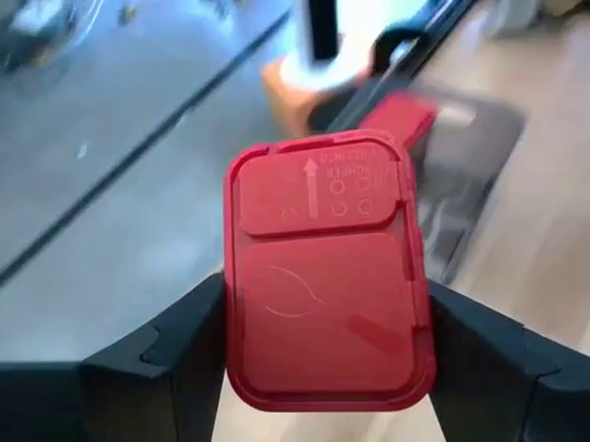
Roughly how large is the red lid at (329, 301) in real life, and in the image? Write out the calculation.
Physical span ≈ 6.2 cm
Endpoints: (325, 135), (332, 408)
Span in pixels = √((332 − 325)² + (408 − 135)²) = 273 px
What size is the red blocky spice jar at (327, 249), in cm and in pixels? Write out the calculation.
Physical span ≈ 6.3 cm
Endpoints: (325, 135), (332, 411)
Span in pixels = √((332 − 325)² + (411 − 135)²) = 276 px
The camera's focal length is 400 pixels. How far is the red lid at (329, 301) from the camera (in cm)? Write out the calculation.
Depth = focal length × physical span / span in pixels = 400 × 6.2 / 273 = 9.1 cm
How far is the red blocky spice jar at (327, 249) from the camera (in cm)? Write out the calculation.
Depth = focal length × physical span / span in pixels = 400 × 6.3 / 276 = 9.1 cm
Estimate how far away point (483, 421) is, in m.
0.07
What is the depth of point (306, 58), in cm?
141.8
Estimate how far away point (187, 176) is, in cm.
167.4
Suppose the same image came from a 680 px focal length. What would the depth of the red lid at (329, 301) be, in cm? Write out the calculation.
Depth = focal length × physical span / span in pixels = 680 × 6.2 / 273 = 15.4 cm
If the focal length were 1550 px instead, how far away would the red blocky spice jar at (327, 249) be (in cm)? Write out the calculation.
Depth = focal length × physical span / span in pixels = 1550 × 6.3 / 276 = 35.4 cm
